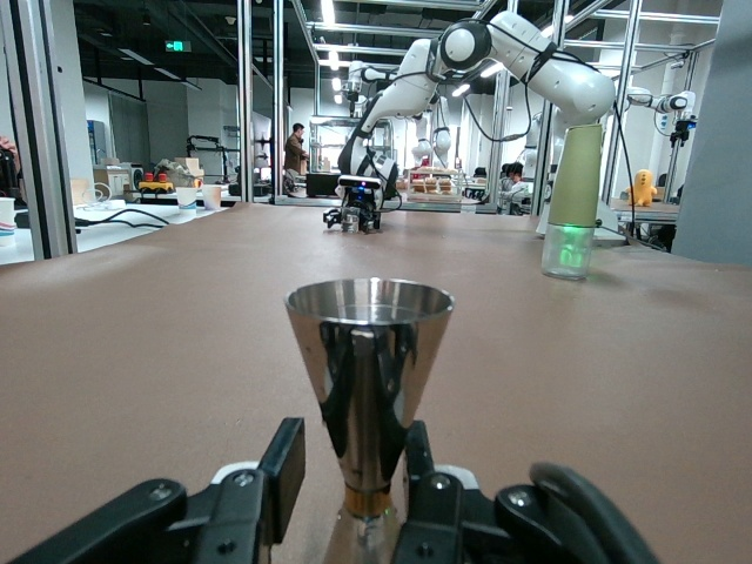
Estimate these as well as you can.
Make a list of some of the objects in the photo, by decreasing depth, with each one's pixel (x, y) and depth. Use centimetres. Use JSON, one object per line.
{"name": "white paper cup", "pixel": [210, 194], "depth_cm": 166.5}
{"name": "white paper cup", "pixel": [186, 196], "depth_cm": 150.2}
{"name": "white paper cup", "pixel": [7, 213], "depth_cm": 85.6}

